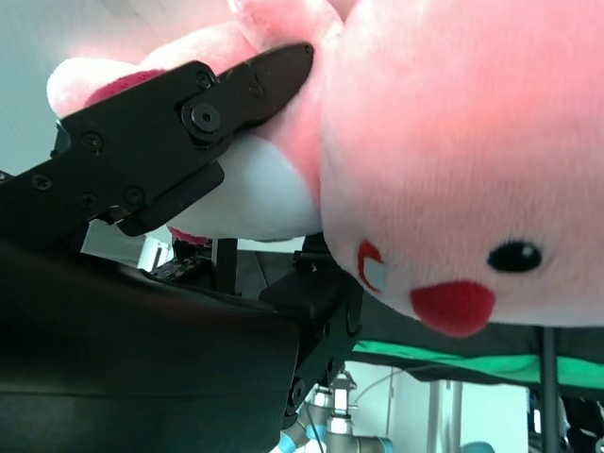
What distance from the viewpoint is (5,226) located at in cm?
5.8

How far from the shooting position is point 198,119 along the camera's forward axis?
8.0 cm

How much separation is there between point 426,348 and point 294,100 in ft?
2.143

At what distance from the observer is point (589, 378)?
64.1cm

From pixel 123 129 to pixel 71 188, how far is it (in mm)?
14

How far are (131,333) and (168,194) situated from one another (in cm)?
3.2

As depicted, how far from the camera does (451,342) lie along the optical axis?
65.3 centimetres

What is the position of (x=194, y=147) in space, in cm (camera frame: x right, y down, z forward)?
(-2.4, -1.8, 8.2)

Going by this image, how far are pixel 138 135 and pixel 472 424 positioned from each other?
4.330 feet

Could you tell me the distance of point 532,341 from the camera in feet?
2.007

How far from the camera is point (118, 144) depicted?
0.226ft

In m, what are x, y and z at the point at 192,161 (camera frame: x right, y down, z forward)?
(-0.024, -0.015, 0.081)

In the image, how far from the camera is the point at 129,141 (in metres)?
0.071

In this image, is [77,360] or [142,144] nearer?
[77,360]

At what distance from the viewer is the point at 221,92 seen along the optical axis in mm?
84

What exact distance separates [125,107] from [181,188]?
1.9cm

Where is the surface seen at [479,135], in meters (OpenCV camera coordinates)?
(0.033, -0.018, 0.069)

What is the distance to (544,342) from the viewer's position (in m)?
0.598

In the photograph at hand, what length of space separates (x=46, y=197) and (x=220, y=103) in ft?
0.133
